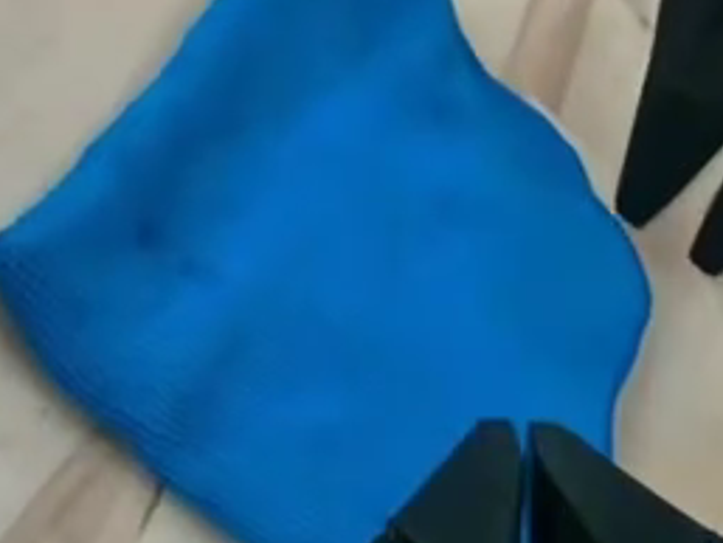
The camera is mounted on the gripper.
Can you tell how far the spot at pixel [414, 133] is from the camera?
about 23.6 cm

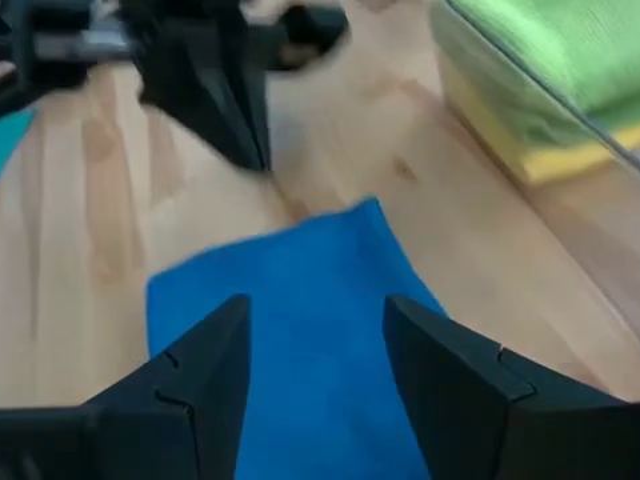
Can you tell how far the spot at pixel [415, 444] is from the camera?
about 17.9 cm

